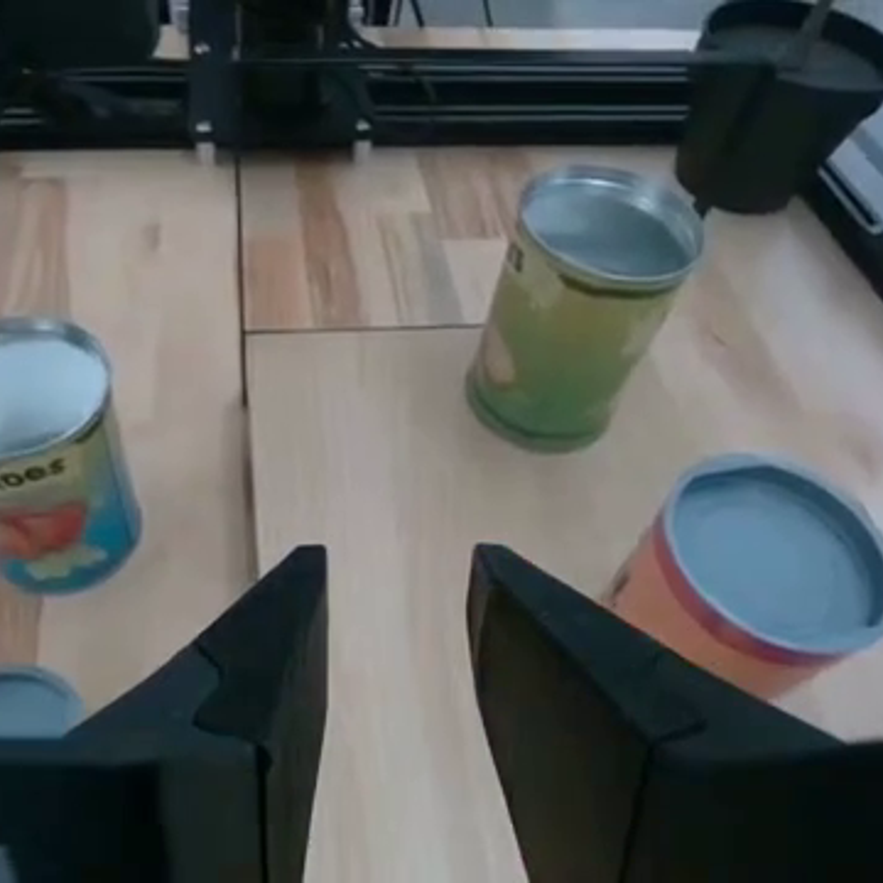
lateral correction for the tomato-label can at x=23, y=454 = left
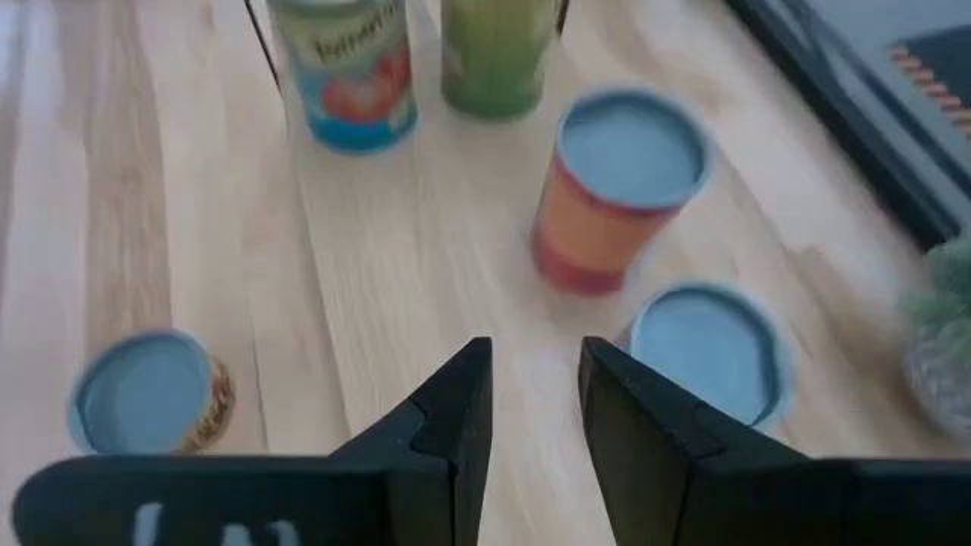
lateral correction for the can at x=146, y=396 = left
